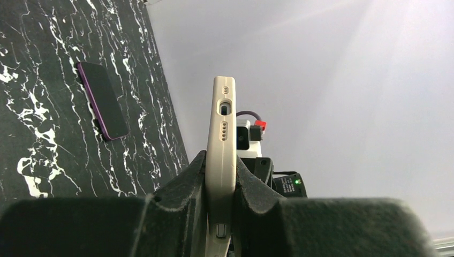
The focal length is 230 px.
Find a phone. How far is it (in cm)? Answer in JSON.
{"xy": [93, 72], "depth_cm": 42.1}
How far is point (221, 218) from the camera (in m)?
0.097
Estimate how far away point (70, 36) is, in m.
0.396
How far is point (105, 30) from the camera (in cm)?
50.7
